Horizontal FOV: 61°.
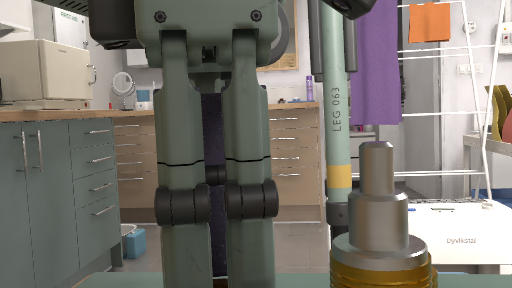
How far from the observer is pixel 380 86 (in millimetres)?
1480

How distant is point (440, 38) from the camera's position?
184.1 centimetres

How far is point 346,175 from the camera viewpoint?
2.476ft

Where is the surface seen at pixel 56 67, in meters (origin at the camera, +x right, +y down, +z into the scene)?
(-0.973, -0.373, 2.102)

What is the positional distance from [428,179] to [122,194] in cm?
262.6

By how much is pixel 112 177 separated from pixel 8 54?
2.646 feet

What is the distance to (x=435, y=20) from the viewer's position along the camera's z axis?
6.018ft

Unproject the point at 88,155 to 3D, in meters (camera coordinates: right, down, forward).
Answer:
(-0.844, 0.058, 2.171)

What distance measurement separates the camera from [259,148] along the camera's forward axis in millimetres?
164

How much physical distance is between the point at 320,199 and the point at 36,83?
2018 millimetres

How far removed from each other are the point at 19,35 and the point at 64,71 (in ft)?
2.077

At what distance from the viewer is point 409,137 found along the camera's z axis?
14.172ft

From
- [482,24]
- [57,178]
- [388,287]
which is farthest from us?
[482,24]

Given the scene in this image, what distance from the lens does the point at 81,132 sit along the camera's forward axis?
6.936 ft

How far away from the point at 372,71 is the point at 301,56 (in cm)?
225.1

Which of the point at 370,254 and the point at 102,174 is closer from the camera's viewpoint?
the point at 370,254

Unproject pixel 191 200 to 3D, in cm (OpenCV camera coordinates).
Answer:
(-2.4, 2.1, 15.8)

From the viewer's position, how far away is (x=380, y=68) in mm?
1476

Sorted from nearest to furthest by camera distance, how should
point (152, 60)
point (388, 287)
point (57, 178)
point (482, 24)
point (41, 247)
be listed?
point (388, 287) → point (152, 60) → point (41, 247) → point (57, 178) → point (482, 24)

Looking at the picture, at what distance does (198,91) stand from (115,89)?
3599mm

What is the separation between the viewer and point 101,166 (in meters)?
2.298

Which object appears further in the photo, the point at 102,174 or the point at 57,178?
the point at 102,174

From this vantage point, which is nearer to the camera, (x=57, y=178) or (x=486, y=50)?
(x=57, y=178)
